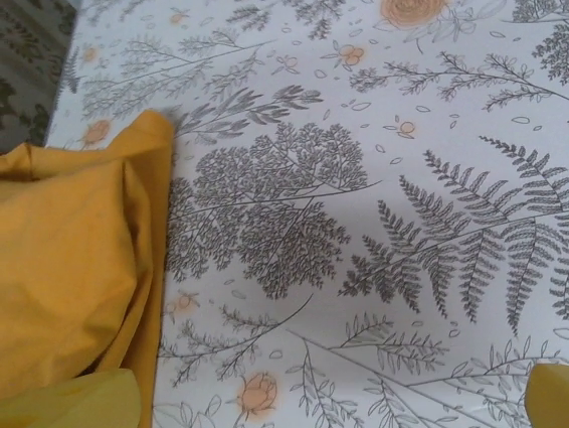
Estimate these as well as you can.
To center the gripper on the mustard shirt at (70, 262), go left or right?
left
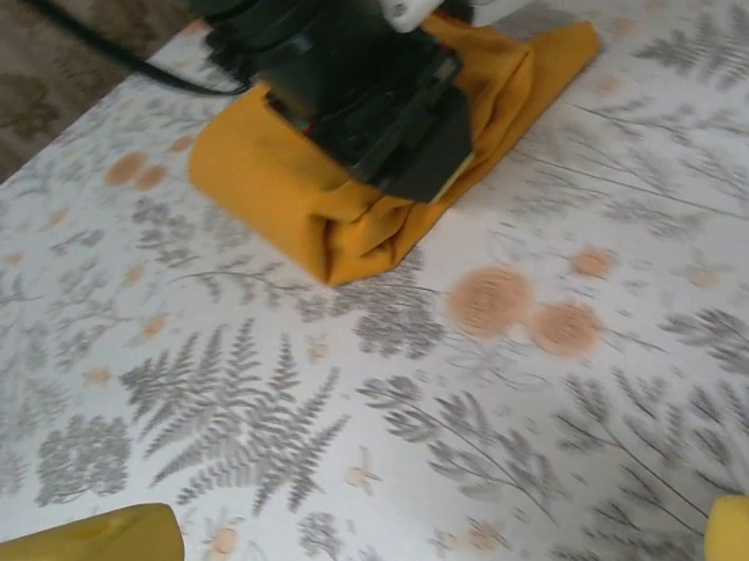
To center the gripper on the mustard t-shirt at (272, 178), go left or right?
left
